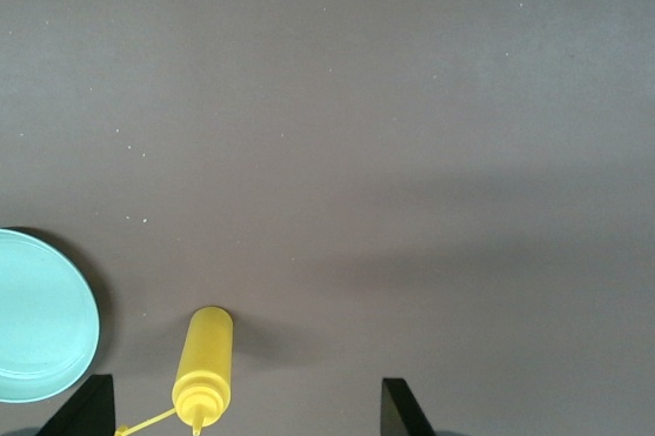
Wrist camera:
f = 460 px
Along the direction of approach, how far does the yellow bottle @ (202, 379) lie ahead of the tips? A rough figure will do.
Answer:
around 8 inches
For alignment with the yellow bottle @ (202, 379), would you move the gripper left or right?
Answer:
left
